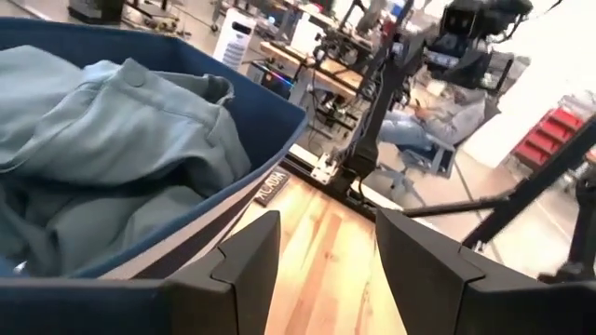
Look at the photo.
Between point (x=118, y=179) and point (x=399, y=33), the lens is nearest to point (x=118, y=179).
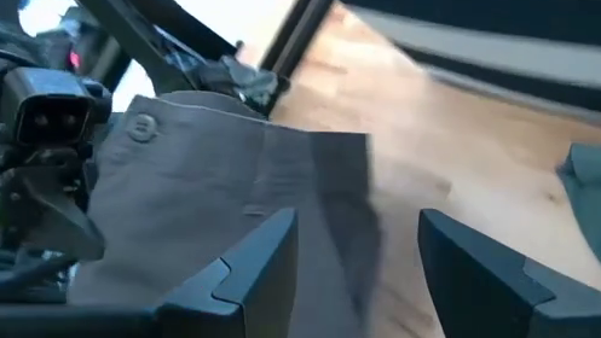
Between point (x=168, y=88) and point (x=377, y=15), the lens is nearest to point (x=377, y=15).
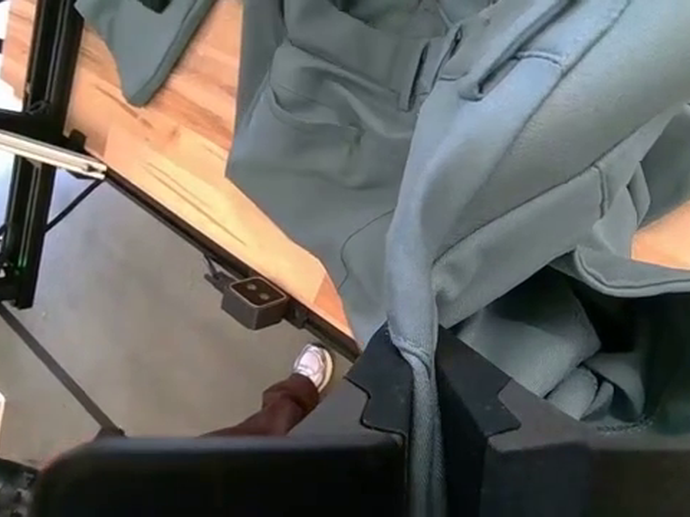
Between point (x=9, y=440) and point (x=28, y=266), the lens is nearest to point (x=28, y=266).
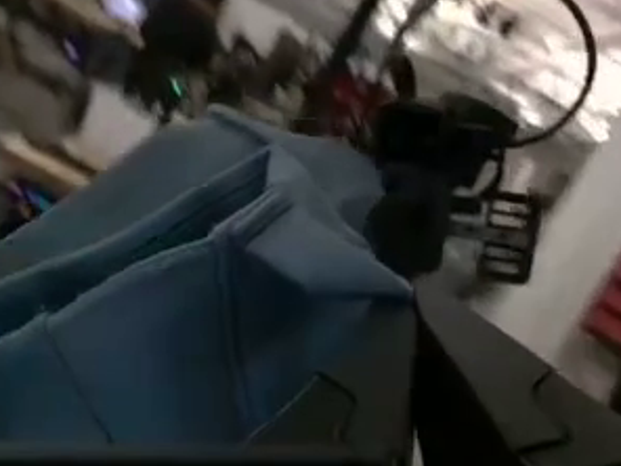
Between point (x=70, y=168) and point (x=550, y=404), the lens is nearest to point (x=550, y=404).
